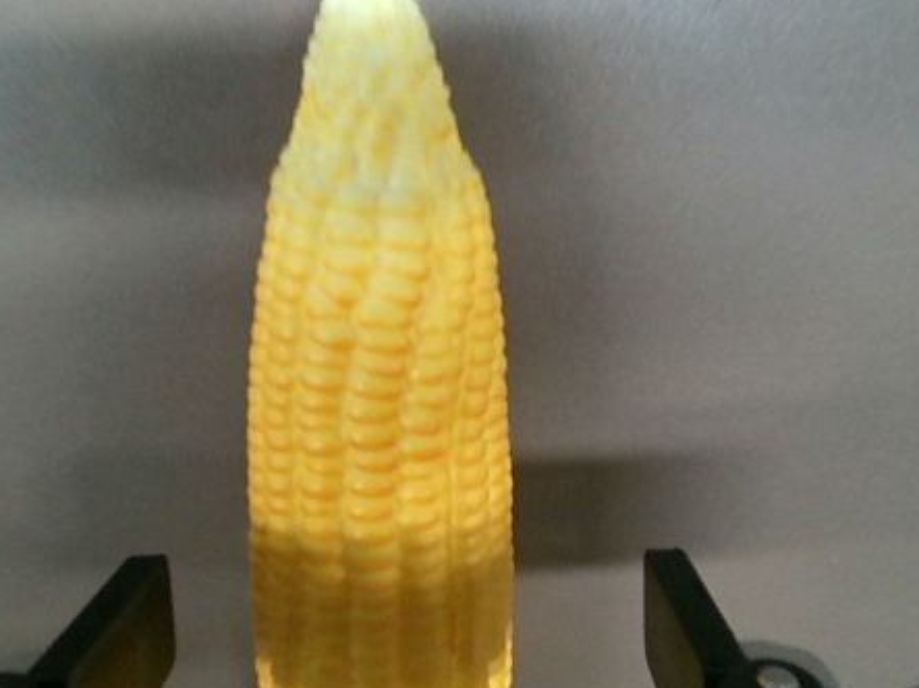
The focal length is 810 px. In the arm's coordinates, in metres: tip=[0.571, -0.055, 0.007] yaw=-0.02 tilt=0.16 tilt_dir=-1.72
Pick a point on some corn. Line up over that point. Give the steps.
Corn: at (378, 413)
Spot straight below the gripper: (410, 562)
Gap right in the image ≈ -0.002 m
Gap up in the image ≈ 0.046 m
Image right, in the arm's axes = (cos(yaw), sin(yaw)) = (cos(-0.02), sin(-0.02)) = (1.000, -0.020)
Image up, in the arm's axes = (-sin(yaw), cos(yaw)) = (0.020, 1.000)
Move = gap right * image right + gap up * image up = -0.002 * (1.000, -0.020) + 0.046 * (0.020, 1.000) = (-0.001, 0.046) m
New position = tip + move = (0.571, -0.055) + (-0.001, 0.046) = (0.570, -0.009) m
Length of the move = sqrt((-0.001)^2 + 0.046^2) = 0.046 m
Lined up to begin with (within 0.02 m)? 0.046 >= 0.02, so no
